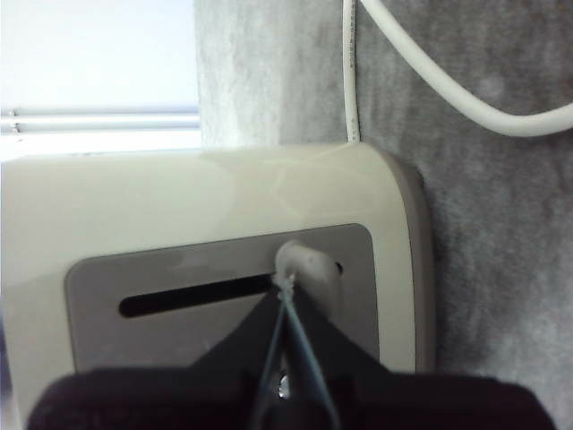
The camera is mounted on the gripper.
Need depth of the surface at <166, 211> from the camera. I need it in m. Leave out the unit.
0.152
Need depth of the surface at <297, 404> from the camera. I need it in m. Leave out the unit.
0.094
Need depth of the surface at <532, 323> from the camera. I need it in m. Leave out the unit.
0.154
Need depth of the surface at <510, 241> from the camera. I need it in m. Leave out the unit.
0.159
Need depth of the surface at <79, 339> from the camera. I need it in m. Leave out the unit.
0.138
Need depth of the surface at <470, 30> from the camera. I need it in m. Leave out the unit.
0.162
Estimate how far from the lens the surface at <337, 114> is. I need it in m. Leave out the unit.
0.298
